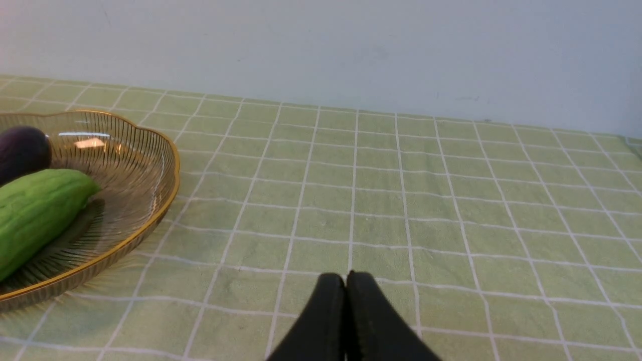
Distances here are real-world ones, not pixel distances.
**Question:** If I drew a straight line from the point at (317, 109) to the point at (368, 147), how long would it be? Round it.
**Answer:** The Euclidean distance from the point at (317, 109) to the point at (368, 147) measures 11 centimetres.

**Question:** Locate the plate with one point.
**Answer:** (150, 165)

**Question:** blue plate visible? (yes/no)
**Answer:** no

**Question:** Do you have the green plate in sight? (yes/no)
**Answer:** no

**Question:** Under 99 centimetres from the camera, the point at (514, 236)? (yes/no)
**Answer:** yes

